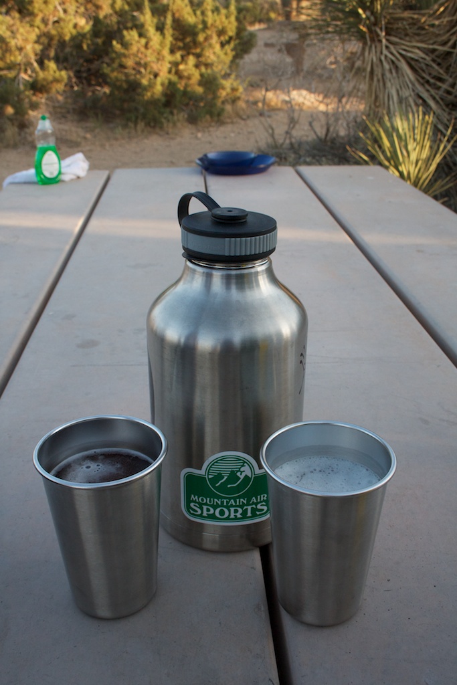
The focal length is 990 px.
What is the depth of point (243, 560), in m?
0.84
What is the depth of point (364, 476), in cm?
78.6
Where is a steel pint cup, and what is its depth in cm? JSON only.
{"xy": [105, 509], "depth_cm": 72.8}
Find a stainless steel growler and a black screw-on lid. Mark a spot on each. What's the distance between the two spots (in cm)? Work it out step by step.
Stainless steel growler: pixel (224, 374), depth: about 79.1 cm
Black screw-on lid: pixel (225, 231), depth: about 75.8 cm
Offset in the image plane: about 11.1 cm
Depth offset = 79.1 - 75.8 = 3.3 cm
Straight-line distance = sqrt(offset in the image plane^2 + depth offset^2) = sqrt(11.1^2 + 3.3^2) = 11.6 cm
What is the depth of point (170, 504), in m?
0.85
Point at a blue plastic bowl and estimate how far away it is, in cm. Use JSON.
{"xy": [229, 158], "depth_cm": 240.8}
